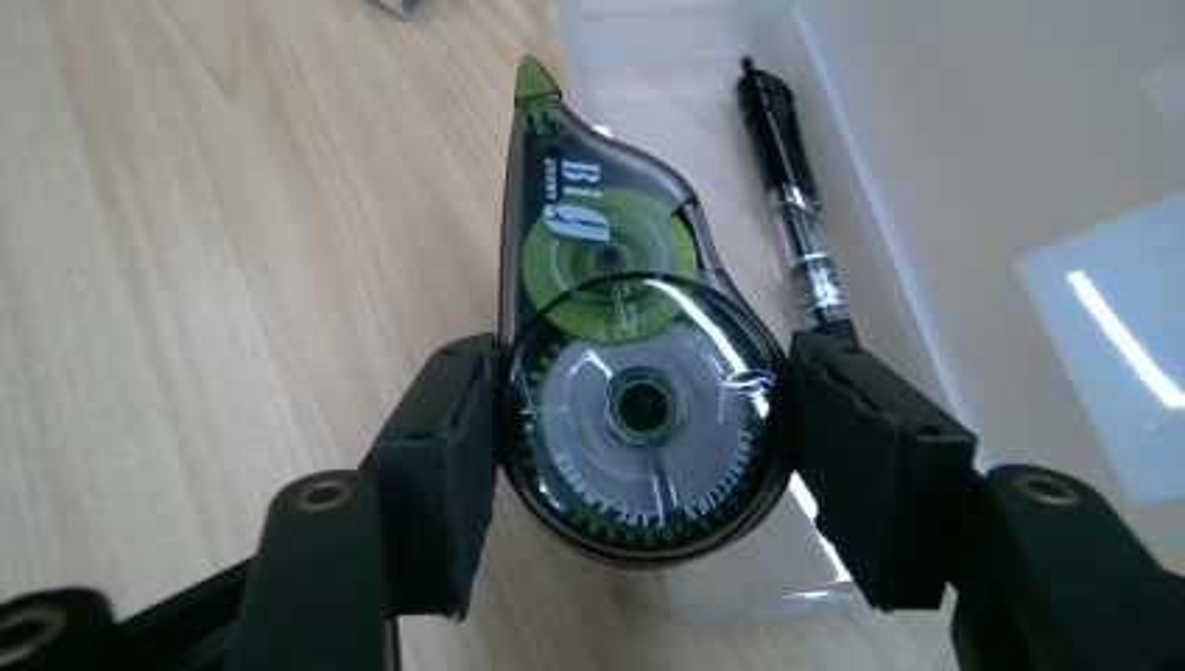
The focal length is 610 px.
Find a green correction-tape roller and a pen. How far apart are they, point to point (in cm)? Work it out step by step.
Green correction-tape roller: at (646, 459), depth: about 8.2 cm
Pen: at (767, 99), depth: about 18.3 cm
Offset across the image: about 9.9 cm
Depth offset = 18.3 - 8.2 = 10.1 cm
Total distance = sqrt(offset across the image^2 + depth offset^2) = sqrt(9.9^2 + 10.1^2) = 14.1 cm
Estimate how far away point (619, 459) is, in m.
0.082
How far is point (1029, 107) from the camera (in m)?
0.205
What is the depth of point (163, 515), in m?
0.137
